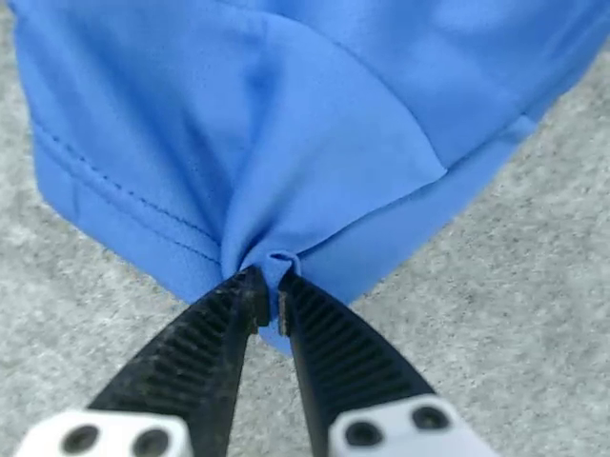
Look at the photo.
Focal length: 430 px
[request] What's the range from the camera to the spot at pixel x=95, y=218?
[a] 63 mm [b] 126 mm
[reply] [b]
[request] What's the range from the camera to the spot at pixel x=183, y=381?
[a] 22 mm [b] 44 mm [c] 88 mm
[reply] [c]
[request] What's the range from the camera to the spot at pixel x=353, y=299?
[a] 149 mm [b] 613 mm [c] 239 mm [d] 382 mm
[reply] [a]
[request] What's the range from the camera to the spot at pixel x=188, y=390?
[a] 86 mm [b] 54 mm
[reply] [a]
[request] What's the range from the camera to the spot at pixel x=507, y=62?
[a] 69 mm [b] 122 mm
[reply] [b]
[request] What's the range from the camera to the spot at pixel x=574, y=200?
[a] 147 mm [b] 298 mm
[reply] [a]
